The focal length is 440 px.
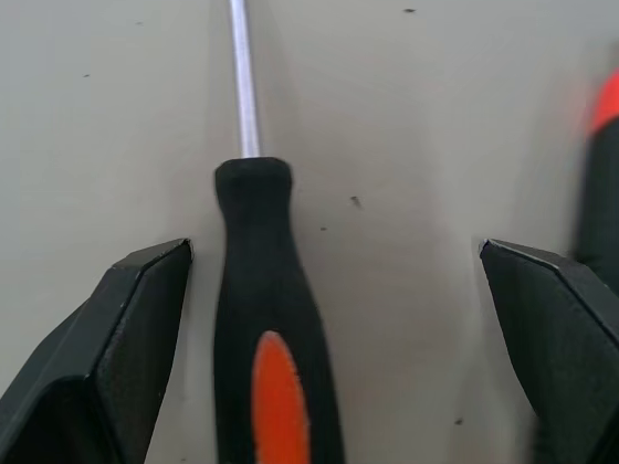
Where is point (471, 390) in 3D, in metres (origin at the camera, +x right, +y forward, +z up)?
(0.035, 0.096, -0.035)

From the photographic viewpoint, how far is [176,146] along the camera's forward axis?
0.366 ft

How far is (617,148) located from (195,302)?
0.11m

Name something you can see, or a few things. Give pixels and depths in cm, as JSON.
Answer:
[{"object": "screwdriver", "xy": [271, 375], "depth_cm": 7.7}]

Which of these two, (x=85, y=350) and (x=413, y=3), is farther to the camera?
(x=413, y=3)

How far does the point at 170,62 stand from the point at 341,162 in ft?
0.18

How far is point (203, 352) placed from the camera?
0.318 ft

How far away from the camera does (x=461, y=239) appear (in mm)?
108

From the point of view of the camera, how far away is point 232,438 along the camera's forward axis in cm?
7.5

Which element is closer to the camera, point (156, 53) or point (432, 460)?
point (432, 460)

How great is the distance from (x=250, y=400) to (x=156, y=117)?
7.7 centimetres

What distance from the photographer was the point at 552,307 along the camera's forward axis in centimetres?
7.4

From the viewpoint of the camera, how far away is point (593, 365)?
64 mm

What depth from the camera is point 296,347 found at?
0.266ft

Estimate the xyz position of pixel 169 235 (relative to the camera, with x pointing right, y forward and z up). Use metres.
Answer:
(-0.034, 0.105, -0.001)

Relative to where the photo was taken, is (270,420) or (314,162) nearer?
(270,420)

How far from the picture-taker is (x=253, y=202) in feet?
0.31

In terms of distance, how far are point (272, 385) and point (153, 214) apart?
0.05 m
